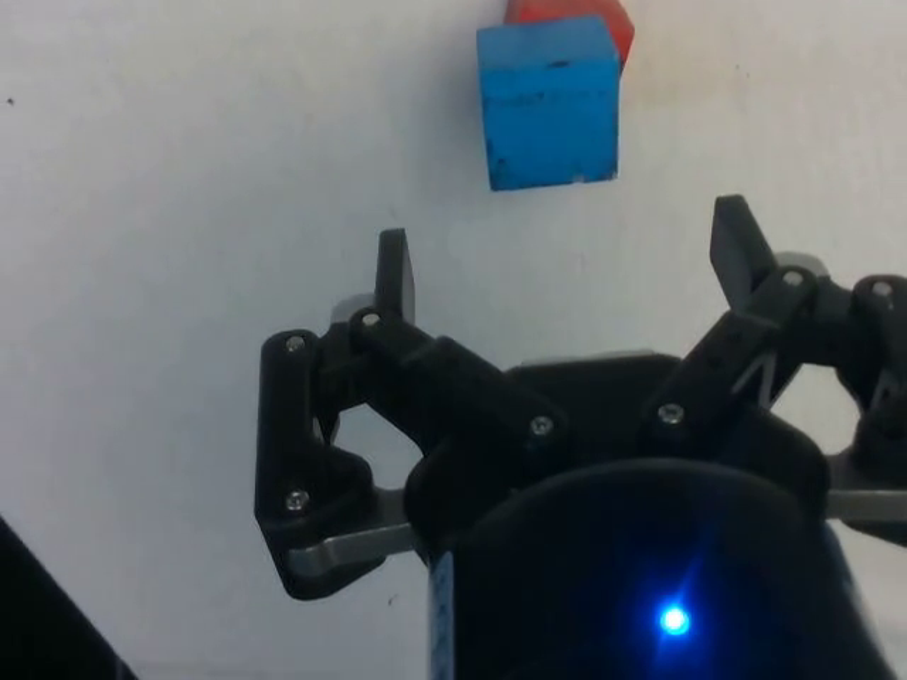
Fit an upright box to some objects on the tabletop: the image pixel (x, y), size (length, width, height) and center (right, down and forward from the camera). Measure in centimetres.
1. blue cube: [550, 91], [4.8, 4.8, 10.3], [3.6, -10.8, 35.4] cm

